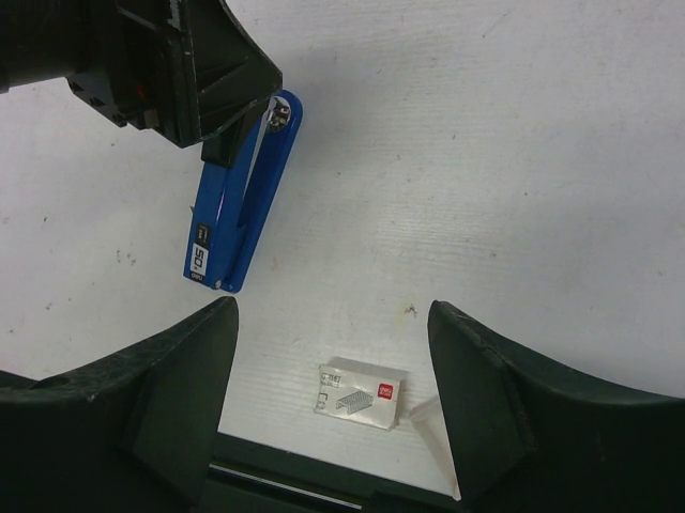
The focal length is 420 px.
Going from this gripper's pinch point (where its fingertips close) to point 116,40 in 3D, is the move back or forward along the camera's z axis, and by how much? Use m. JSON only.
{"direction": "forward", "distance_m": 0.018}

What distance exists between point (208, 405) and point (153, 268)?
249 millimetres

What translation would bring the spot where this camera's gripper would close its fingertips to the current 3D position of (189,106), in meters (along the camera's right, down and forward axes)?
(-0.064, -0.085, 0.038)

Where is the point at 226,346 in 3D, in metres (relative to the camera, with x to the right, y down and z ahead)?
(-0.037, 0.030, 0.136)

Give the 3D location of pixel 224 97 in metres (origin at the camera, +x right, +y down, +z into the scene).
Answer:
(-0.060, -0.082, 0.218)

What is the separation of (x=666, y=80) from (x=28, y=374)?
523 millimetres

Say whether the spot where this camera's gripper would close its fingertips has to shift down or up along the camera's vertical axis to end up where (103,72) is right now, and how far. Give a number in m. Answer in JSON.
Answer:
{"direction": "up", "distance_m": 0.095}

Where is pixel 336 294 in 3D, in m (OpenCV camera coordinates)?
(-0.003, 0.026, 0.285)

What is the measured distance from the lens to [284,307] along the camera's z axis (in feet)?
0.973

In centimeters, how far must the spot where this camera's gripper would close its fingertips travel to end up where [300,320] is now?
14.7

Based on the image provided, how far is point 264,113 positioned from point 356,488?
259mm

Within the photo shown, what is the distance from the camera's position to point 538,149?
0.253 meters

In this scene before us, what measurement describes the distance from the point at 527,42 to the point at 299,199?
0.585 ft

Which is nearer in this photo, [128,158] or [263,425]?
[263,425]

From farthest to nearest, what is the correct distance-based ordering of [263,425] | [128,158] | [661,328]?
[128,158] > [263,425] > [661,328]

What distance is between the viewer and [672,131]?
0.758ft

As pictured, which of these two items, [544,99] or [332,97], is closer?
[544,99]

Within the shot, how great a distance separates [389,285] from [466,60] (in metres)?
0.155

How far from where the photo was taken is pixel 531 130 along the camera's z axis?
25.5 cm

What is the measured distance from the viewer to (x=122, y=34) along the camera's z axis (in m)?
0.169

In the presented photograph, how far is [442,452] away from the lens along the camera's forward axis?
0.819ft

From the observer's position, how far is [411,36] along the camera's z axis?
286 mm

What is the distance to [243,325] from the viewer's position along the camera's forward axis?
30.5cm

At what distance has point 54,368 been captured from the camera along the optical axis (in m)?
0.361

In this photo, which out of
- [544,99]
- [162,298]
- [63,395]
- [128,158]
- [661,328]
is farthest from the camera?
[128,158]

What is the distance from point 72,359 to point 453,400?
1.169ft

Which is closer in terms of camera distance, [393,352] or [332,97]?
[393,352]
